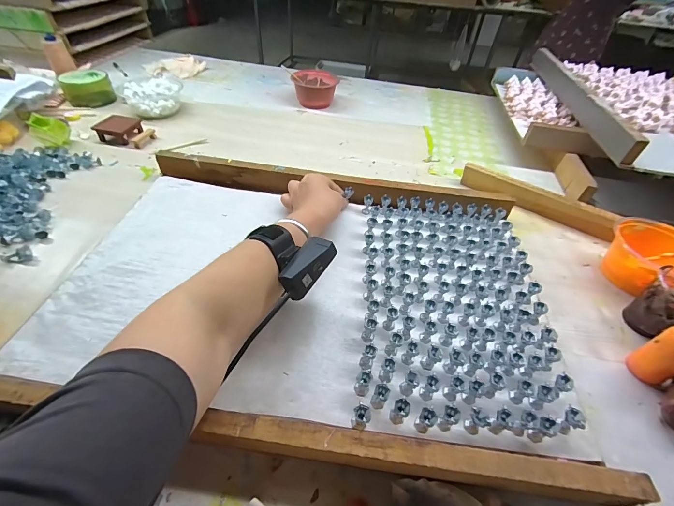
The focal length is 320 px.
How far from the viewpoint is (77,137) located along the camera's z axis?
63.7 cm

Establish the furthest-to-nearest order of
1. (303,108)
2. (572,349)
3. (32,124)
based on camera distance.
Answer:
(303,108) → (32,124) → (572,349)

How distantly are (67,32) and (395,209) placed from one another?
3.419ft

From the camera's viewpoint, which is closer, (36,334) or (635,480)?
(635,480)

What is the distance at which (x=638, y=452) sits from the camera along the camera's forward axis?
30.5 centimetres

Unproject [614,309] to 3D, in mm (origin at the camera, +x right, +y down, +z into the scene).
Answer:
(373, 76, 427)

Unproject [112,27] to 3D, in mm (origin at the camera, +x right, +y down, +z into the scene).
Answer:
(-717, -721, 1018)

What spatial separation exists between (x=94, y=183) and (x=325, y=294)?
0.47 m

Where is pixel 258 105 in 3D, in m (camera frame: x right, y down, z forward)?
(-0.206, -0.387, 0.832)

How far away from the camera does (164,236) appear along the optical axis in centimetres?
45.0

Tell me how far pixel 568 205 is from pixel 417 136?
35.7 cm

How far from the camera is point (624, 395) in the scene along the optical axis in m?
0.35

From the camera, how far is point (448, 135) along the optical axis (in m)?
0.78

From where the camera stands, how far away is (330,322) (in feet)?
1.20

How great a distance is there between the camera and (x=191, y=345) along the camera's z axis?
8.80 inches

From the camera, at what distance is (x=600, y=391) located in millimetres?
347

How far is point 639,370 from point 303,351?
376mm

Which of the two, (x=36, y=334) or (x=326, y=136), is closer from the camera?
(x=36, y=334)

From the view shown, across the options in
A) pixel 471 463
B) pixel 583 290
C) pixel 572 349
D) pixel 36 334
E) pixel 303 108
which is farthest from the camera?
pixel 303 108

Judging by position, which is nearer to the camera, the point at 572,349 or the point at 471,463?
the point at 471,463

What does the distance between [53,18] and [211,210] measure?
82.5cm

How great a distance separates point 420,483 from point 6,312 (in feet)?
1.55

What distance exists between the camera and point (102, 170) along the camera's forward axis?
57.4cm
